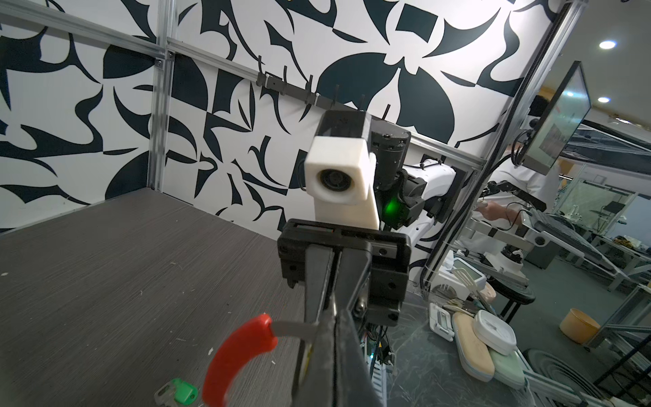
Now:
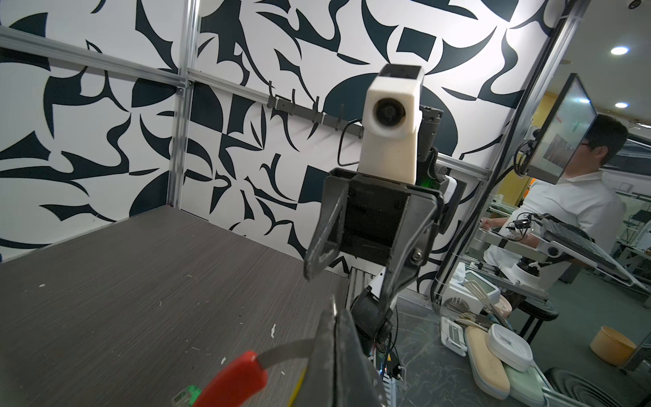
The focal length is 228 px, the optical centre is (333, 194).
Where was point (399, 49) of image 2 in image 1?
[398, 27]
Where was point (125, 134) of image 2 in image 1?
[96, 108]
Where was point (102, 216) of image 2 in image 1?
[73, 198]
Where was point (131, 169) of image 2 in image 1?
[106, 148]
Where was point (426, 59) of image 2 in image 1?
[426, 40]
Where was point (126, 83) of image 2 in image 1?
[96, 50]
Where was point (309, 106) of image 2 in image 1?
[302, 85]
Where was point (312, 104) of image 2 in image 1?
[305, 84]
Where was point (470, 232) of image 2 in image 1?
[462, 221]
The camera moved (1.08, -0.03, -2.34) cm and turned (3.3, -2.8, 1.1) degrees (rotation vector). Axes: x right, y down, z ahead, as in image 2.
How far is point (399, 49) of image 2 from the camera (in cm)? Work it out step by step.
Same point in image 1: (398, 27)
Lens distortion: small, but non-square pixels can throw off triangulation
Estimated depth ≈ 65.7 cm
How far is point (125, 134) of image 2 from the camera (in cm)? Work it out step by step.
Same point in image 1: (96, 108)
Lens distortion: small
Corrected for the turn = (96, 108) rotated by (-3.3, 2.8, -1.1) degrees = (121, 130)
Disparity in x = 121 - 125 = -4 px, too small to triangulate
Estimated depth ≈ 65.6 cm
